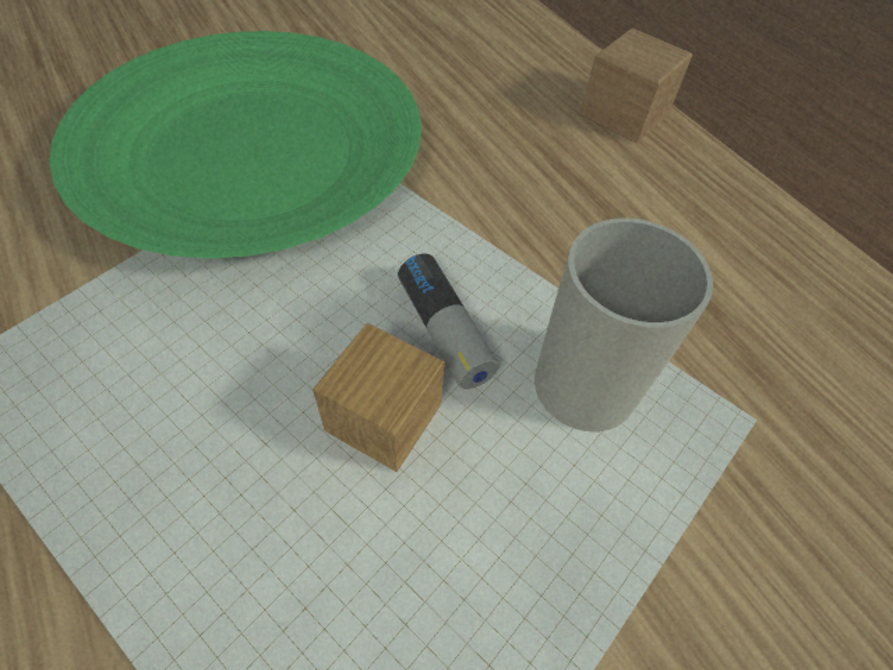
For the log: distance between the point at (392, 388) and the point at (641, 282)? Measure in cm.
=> 11.2
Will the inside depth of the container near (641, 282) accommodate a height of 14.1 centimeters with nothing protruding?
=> nope
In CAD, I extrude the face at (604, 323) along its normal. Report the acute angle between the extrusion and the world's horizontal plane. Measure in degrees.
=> 0
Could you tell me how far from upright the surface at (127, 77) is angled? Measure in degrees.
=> 65
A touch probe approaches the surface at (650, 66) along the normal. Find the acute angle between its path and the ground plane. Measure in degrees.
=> 90
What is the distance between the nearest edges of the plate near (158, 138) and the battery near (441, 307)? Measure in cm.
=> 3.5
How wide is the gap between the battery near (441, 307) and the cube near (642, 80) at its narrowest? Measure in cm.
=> 17.5
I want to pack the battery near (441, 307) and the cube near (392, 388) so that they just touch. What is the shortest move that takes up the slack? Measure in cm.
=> 0.9
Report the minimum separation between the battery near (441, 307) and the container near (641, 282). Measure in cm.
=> 1.8
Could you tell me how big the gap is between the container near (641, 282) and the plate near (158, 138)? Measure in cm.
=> 11.3
